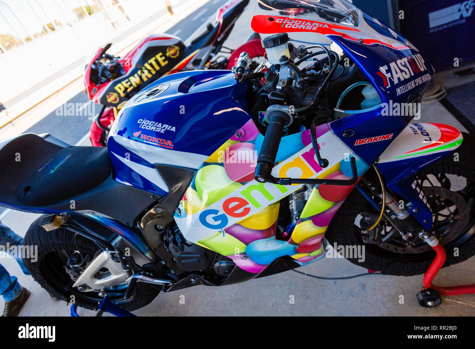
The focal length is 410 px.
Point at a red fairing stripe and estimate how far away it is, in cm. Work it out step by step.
Pixel: (308, 26)
Endpoints: (252, 20), (409, 47)
Size in the image = √((409 − 252)² + (47 − 20)²) = 159 px
Actual size ≈ 43.9 cm
Distance = focal length × actual size ÷ size in the image = 410 × 43.9 ÷ 159 = 113.2 cm
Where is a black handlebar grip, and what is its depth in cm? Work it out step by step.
Pixel: (272, 137)
Endpoints: (265, 162), (280, 111)
Size in the image = √((280 − 265)² + (162 − 111)²) = 53 px
Actual size ≈ 14.3 cm
Distance = focal length × actual size ÷ size in the image = 410 × 14.3 ÷ 53 = 110.6 cm
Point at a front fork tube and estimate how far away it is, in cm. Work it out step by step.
Pixel: (394, 213)
Endpoints: (358, 183), (419, 230)
Size in the image = √((419 − 358)² + (230 − 183)²) = 77 px
Actual size ≈ 27.7 cm
Distance = focal length × actual size ÷ size in the image = 410 × 27.7 ÷ 77 = 147.5 cm
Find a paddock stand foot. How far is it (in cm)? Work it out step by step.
Pixel: (105, 308)
Endpoints: (71, 308), (135, 315)
Size in the image = √((135 − 71)² + (315 − 308)²) = 64 px
Actual size ≈ 28.9 cm
Distance = focal length × actual size ÷ size in the image = 410 × 28.9 ÷ 64 = 185.1 cm
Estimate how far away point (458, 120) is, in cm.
244.6
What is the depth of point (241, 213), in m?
1.44
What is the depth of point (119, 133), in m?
1.48
